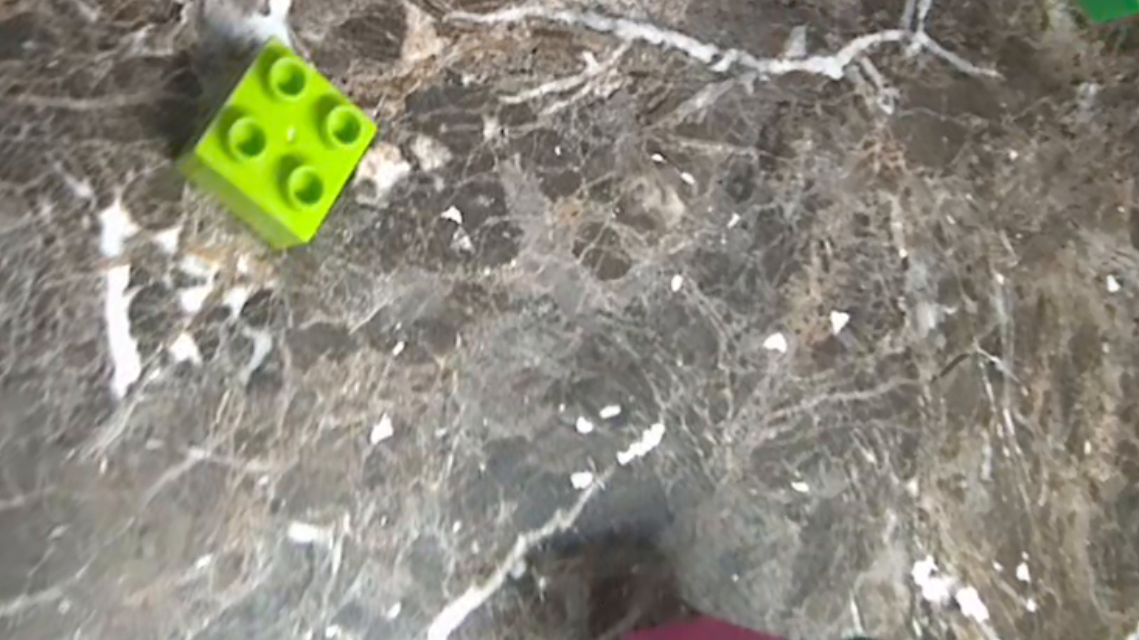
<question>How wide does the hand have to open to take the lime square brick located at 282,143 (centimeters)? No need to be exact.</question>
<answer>3 cm</answer>
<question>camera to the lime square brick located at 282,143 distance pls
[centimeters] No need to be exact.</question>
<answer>23 cm</answer>
